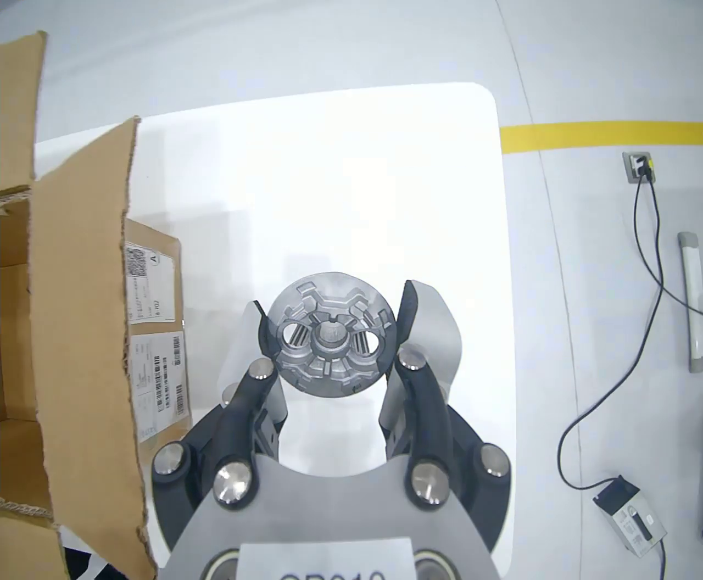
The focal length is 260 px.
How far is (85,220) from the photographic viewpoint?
0.393ft

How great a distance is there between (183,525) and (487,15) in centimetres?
157.3

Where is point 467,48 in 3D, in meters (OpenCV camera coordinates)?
(0.479, -0.929, 0.938)

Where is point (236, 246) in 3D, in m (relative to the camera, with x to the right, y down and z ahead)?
(-0.125, -0.051, 0.315)

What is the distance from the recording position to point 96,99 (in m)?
1.03

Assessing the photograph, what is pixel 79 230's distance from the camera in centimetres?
12.0

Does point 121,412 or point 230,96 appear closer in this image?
point 121,412

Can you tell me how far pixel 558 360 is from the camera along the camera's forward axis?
32.66 inches

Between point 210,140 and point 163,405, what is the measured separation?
1.022 feet

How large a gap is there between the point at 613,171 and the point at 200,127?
4.271 ft

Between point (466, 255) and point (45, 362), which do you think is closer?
point (45, 362)

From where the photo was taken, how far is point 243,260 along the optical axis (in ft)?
1.03

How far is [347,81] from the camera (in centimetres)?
96.4

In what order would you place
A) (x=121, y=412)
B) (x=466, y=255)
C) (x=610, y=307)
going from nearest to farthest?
1. (x=121, y=412)
2. (x=466, y=255)
3. (x=610, y=307)

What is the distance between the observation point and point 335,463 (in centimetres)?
29.8

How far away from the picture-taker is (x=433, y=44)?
3.111 feet

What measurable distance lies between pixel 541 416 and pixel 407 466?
1038 mm

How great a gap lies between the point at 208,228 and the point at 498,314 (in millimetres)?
350

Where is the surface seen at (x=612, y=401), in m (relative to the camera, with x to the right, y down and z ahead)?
(0.877, 0.357, 0.799)

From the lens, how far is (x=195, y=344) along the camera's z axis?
0.32 m

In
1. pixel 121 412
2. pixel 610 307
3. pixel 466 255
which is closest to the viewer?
pixel 121 412

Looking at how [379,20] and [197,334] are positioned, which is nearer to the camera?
[197,334]

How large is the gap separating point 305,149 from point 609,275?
1.09 meters
